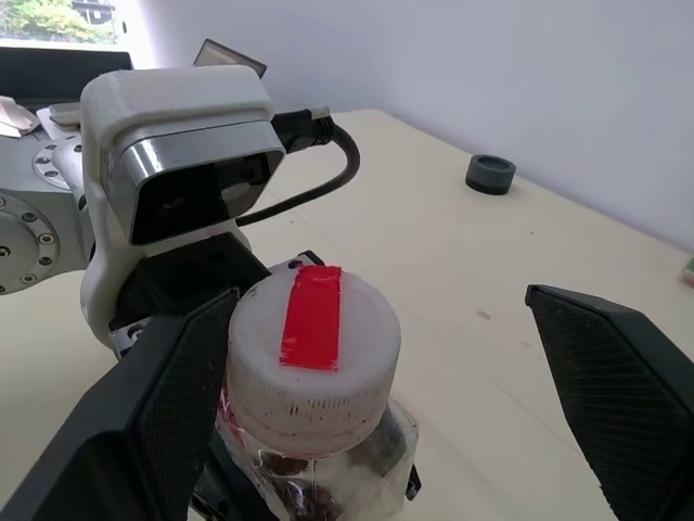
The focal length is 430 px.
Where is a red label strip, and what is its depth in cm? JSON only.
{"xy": [311, 325], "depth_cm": 9.7}
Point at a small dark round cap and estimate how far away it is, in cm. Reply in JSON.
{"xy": [490, 173], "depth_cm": 58.7}
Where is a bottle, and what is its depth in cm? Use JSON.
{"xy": [317, 433], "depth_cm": 9.1}
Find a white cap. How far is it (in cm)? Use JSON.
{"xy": [307, 413], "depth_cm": 8.8}
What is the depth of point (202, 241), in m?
0.16
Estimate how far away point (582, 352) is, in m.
0.08
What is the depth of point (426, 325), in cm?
36.0
